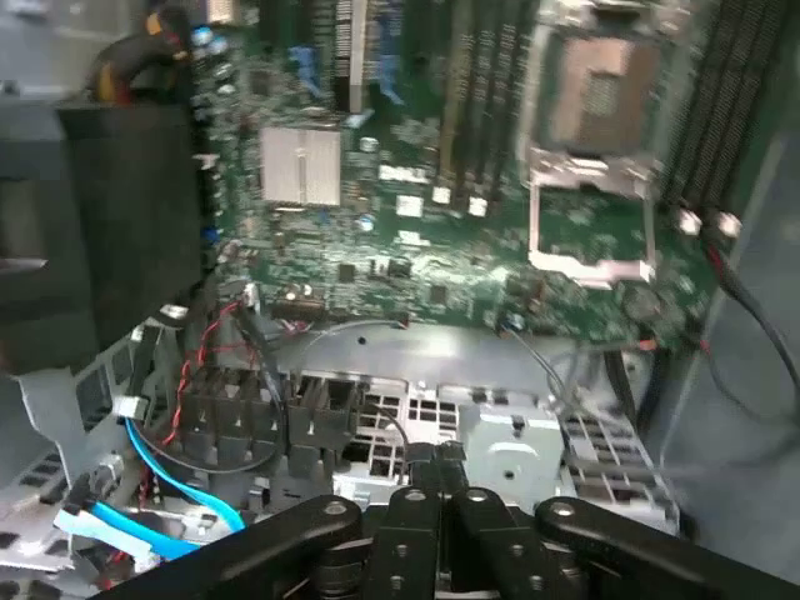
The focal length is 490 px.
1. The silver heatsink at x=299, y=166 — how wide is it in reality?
Approx. 46 mm
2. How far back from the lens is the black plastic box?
Approx. 196 mm
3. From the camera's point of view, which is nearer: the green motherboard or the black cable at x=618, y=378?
The green motherboard
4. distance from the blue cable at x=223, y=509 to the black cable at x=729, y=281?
Approx. 299 mm
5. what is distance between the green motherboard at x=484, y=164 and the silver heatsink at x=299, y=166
Approx. 104 mm
